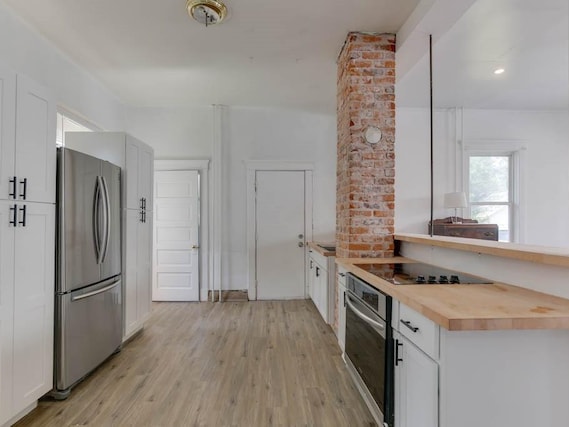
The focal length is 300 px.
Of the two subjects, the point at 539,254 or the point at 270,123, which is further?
the point at 270,123

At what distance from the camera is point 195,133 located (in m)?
4.60

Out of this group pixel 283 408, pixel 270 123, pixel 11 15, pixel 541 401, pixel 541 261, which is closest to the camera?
pixel 541 401

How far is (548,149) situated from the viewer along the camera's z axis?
4.77 metres

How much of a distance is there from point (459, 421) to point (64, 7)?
3.67 metres

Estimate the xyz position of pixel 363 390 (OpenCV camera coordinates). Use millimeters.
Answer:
(515, 1158, 1948)

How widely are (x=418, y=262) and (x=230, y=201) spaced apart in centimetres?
304

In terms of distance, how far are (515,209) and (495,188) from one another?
0.43 meters

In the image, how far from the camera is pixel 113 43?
2.86m

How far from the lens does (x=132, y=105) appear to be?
4.51m

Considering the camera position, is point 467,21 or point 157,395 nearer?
point 157,395

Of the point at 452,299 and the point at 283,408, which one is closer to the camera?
the point at 452,299

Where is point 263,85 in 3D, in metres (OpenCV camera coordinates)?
(-0.27, -1.65, 3.81)

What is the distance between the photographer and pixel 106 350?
2.56 m

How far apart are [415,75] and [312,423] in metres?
3.73

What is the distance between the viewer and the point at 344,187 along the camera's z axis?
2.90 metres

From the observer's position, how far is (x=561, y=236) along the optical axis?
4.69 metres

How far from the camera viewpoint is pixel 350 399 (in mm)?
2115

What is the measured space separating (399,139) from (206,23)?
343cm

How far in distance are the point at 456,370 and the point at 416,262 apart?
4.35 ft

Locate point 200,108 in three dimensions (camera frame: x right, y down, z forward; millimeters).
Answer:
(-1316, -1640, 4608)

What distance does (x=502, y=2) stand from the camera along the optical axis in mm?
2366

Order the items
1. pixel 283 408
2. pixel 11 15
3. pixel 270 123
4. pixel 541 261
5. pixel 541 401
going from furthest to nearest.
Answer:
pixel 270 123
pixel 11 15
pixel 283 408
pixel 541 261
pixel 541 401
